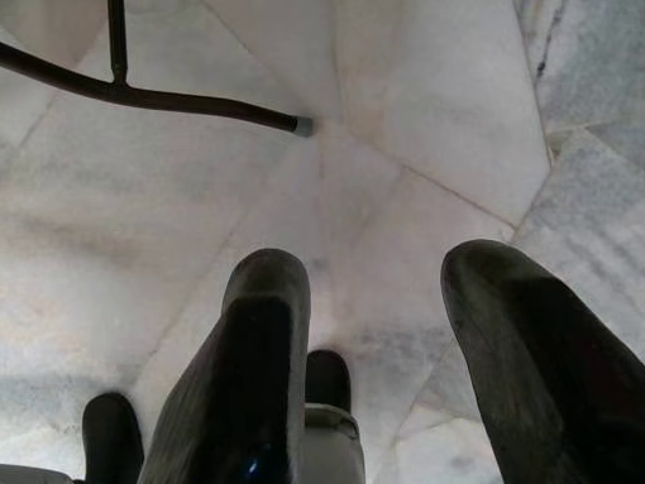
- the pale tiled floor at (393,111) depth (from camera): 27.1 in.
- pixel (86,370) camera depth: 26.0 in.
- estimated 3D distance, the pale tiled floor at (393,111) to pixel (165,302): 15.5 in.
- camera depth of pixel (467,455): 24.8 in.
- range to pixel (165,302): 26.2 in.
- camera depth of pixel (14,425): 25.9 in.
